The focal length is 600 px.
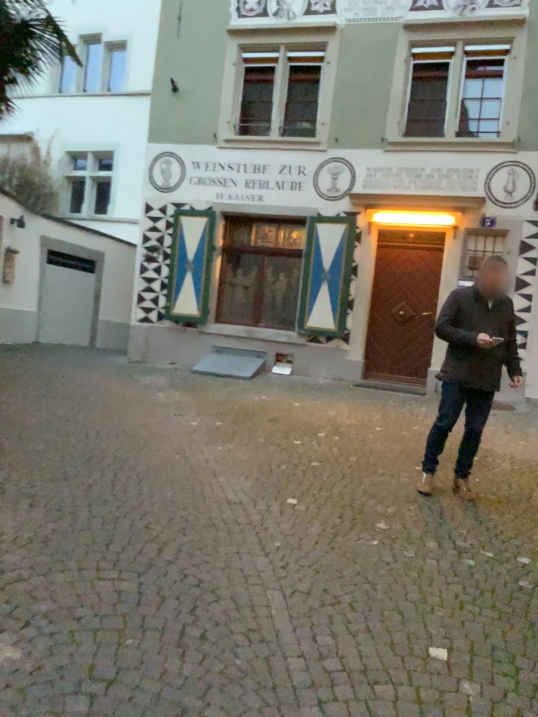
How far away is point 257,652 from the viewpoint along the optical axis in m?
2.26

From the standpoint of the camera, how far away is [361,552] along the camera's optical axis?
326 centimetres

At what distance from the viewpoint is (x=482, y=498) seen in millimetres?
4379

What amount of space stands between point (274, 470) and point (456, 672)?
245cm

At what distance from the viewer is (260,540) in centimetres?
331

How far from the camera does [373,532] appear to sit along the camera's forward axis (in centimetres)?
354

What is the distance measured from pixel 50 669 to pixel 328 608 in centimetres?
119

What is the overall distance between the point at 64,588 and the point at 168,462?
6.67 feet

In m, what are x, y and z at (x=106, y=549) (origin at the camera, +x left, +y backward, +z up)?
(0.78, -2.90, -0.96)

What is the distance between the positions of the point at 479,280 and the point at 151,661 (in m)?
3.30

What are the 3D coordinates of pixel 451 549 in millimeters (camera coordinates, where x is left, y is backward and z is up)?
(-1038, -3404, -1124)

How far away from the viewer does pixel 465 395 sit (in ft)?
13.9

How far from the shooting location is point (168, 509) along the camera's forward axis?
140 inches

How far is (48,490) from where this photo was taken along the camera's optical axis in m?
3.53

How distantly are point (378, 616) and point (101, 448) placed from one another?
263 cm

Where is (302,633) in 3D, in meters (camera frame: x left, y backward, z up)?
(-0.14, -2.43, -1.14)

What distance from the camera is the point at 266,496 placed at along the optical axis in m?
4.03
